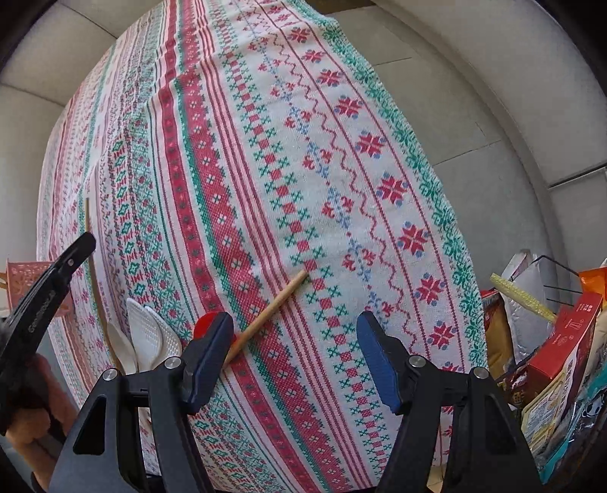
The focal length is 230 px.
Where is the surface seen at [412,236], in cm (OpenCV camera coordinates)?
(6.1, -1.1, 11.2)

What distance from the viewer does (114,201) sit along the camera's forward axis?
0.538ft

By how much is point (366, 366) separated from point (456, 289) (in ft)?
0.224

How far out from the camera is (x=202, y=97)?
0.140 meters

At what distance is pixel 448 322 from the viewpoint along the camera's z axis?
10.8 centimetres

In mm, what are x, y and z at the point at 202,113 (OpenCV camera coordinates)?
(-71, -107, 141)

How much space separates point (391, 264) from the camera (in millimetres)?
116

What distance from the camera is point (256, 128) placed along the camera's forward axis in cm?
13.1

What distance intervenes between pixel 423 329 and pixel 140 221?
21.3 cm

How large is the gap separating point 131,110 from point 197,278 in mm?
213

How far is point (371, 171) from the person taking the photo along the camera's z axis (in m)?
0.116

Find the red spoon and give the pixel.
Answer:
[207, 322]

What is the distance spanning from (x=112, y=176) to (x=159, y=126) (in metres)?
0.073

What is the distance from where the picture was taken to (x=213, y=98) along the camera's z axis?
13.8cm

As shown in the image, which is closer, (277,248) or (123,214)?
(277,248)

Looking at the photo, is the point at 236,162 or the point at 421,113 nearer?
the point at 236,162

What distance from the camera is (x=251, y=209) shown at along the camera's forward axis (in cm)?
13.2
